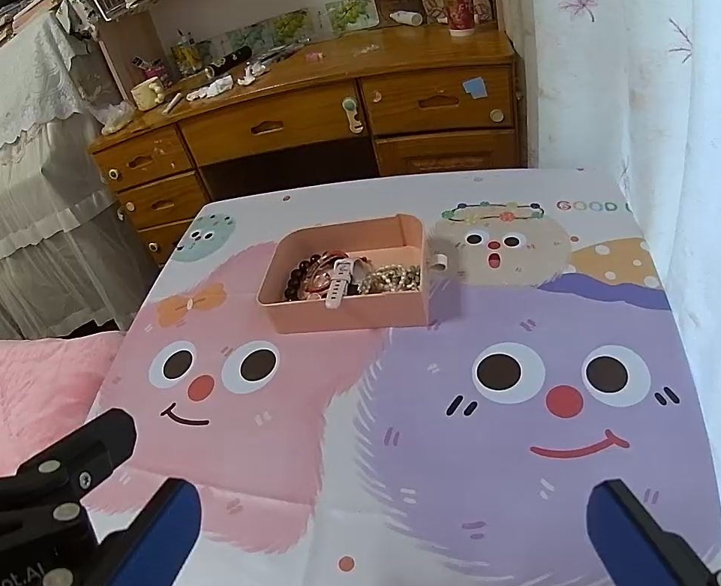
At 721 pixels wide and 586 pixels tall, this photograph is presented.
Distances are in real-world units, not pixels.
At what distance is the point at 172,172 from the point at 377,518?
1.16m

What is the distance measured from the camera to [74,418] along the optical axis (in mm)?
685

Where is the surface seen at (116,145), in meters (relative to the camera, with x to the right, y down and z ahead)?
(-0.705, -0.441, 1.151)

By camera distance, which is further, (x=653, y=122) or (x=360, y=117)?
(x=360, y=117)

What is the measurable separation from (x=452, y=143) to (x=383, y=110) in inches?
6.98

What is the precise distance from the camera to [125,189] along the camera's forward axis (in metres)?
1.26

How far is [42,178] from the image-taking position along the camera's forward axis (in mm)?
1146

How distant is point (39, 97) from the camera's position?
1090mm

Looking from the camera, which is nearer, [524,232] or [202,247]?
[524,232]

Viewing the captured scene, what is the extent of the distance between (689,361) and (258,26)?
5.130 ft

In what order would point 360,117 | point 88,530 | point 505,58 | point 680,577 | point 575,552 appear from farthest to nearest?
point 360,117 → point 505,58 → point 575,552 → point 88,530 → point 680,577

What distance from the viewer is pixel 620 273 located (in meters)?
0.45

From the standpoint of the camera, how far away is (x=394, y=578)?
0.953ft

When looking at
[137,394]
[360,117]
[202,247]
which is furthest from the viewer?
[360,117]

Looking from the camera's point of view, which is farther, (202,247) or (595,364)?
(202,247)

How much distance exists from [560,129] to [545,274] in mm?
294

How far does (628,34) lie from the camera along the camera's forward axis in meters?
0.37

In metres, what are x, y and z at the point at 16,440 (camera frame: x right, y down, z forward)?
(-0.664, 0.251, 0.662)

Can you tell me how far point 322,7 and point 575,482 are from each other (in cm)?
150.4

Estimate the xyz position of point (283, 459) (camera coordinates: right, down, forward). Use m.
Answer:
(-0.070, 0.147, 0.387)

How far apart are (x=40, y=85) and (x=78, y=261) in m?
0.63

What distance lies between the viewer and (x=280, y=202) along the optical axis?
709 millimetres

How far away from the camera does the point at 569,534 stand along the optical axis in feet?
0.92
